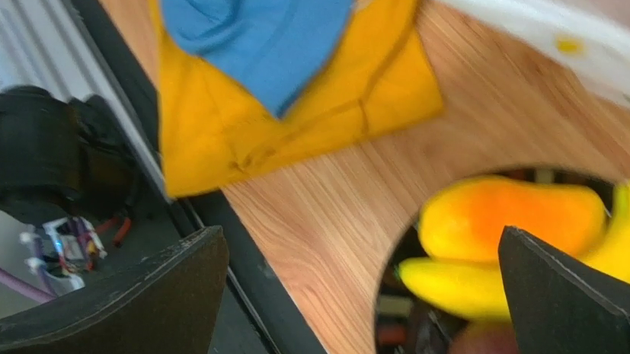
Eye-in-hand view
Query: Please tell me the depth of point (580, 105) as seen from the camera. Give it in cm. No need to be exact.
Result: 36 centimeters
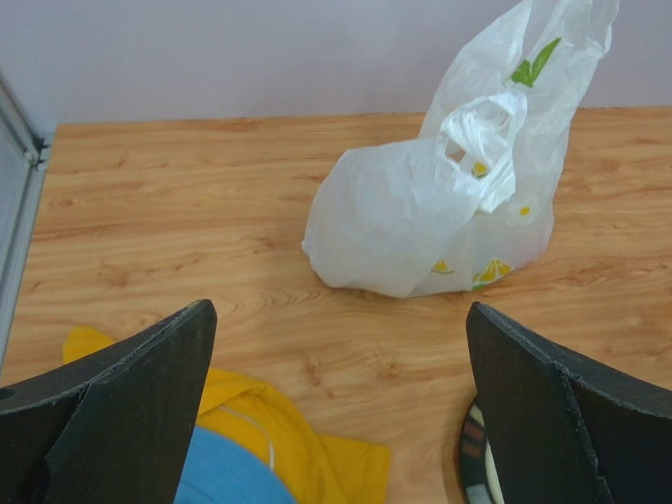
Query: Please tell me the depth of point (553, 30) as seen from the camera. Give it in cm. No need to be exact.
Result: 40 centimeters
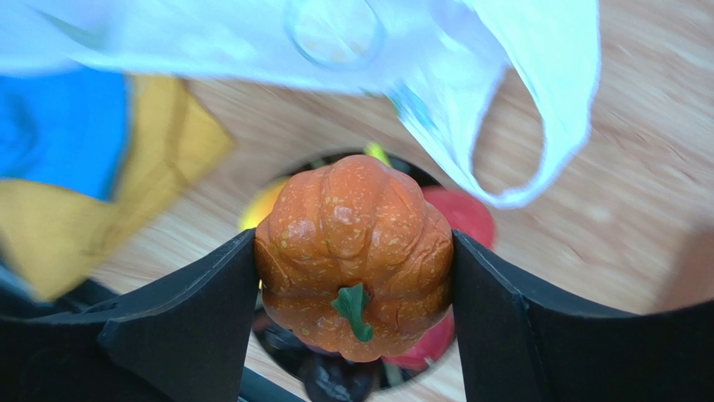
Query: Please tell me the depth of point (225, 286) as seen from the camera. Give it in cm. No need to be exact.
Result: 11 centimeters
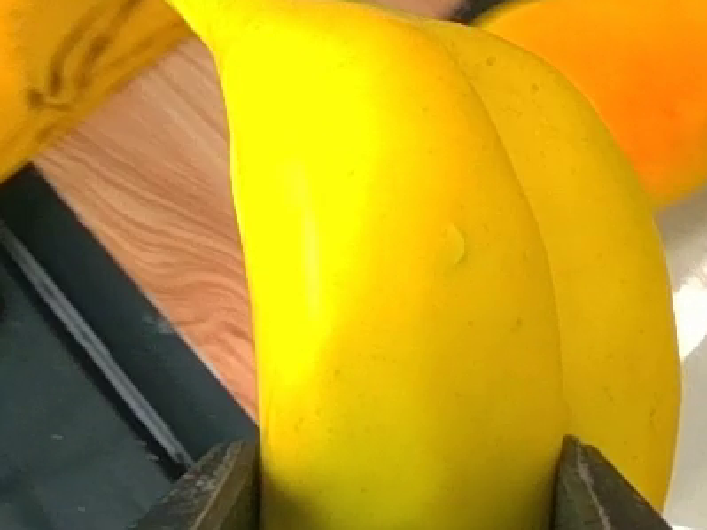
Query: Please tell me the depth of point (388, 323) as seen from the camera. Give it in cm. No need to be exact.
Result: 12 centimeters
